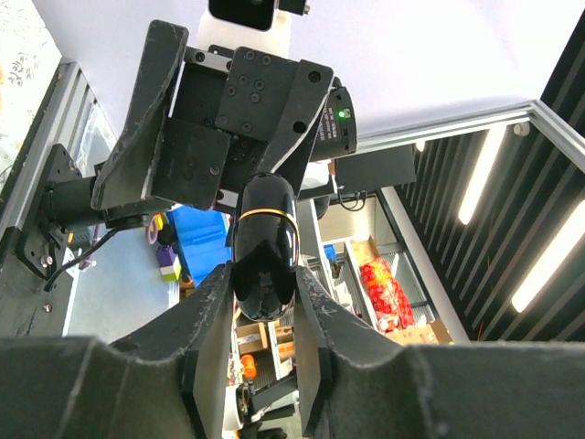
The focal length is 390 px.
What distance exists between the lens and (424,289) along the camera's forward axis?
14.801 feet

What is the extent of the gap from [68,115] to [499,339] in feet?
13.651

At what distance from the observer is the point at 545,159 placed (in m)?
2.769

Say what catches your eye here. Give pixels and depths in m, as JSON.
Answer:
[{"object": "charging case", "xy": [265, 245], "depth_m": 0.123}]

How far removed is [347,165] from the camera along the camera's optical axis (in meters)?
1.050

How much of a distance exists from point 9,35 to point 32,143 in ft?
0.457

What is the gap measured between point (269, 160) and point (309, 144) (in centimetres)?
4.9

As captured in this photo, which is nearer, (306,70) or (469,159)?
(306,70)

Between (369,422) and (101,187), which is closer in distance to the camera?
(369,422)

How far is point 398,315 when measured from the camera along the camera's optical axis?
13.247ft

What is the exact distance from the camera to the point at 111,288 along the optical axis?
2.016ft

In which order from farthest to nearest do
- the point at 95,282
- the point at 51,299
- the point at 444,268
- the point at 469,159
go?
the point at 444,268 → the point at 469,159 → the point at 95,282 → the point at 51,299

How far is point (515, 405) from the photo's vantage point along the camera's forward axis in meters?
0.032

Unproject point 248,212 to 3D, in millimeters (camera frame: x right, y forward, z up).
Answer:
(-15, 132, 2)

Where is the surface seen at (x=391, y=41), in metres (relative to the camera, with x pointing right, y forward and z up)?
(0.185, 0.753, 0.334)

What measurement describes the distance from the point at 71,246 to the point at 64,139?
164 mm

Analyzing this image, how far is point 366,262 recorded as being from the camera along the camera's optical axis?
4.571 m

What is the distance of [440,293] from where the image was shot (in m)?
4.482
